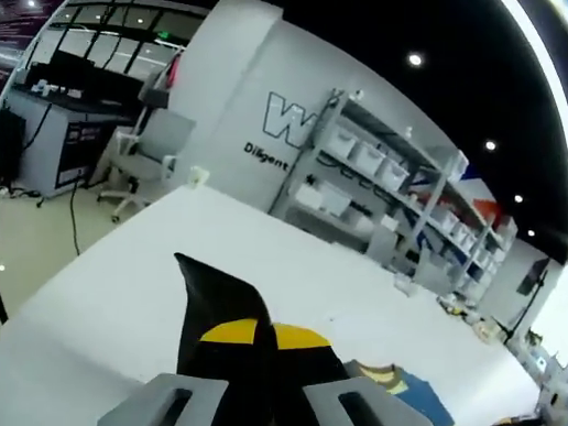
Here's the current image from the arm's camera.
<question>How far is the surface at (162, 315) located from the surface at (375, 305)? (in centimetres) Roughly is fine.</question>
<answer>63</answer>
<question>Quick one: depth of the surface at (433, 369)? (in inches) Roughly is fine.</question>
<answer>17</answer>
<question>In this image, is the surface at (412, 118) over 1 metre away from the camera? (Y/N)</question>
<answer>Y</answer>
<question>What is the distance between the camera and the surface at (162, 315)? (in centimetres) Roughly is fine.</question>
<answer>27</answer>
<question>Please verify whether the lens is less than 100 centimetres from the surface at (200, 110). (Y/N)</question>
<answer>N</answer>
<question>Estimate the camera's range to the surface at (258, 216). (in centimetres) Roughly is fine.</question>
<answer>93</answer>
